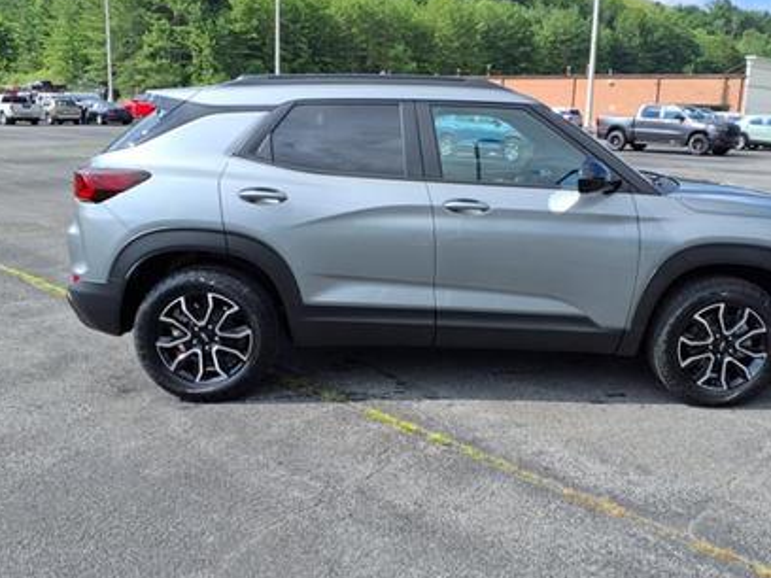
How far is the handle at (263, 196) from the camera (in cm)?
356.1
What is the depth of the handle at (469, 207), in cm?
363.3
